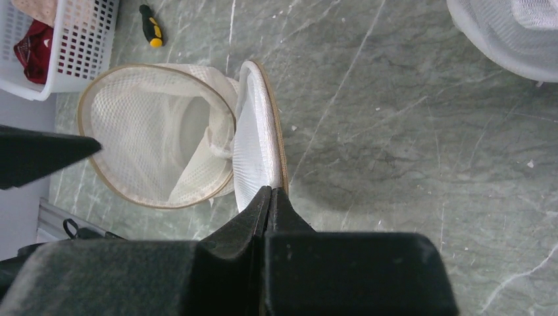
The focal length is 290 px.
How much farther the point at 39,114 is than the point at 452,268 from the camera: 377 millimeters.
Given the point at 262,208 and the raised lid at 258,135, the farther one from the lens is the raised lid at 258,135.
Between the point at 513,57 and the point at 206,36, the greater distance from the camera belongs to the point at 206,36.
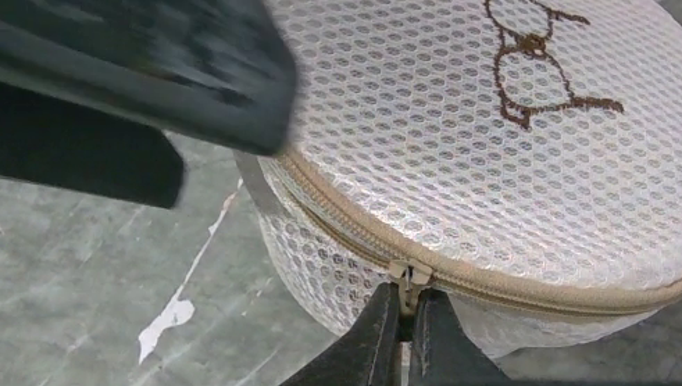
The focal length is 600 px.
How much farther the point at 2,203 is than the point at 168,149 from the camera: 176 millimeters.
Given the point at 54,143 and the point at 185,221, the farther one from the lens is the point at 185,221.
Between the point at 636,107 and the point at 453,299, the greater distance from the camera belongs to the point at 636,107.
